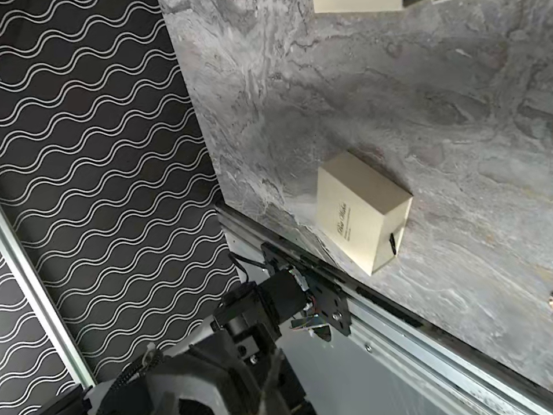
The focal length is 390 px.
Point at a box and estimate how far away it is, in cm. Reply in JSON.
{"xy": [361, 202], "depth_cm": 33.9}
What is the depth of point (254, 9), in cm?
42.1
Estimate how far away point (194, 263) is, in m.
0.86
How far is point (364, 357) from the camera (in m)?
0.52
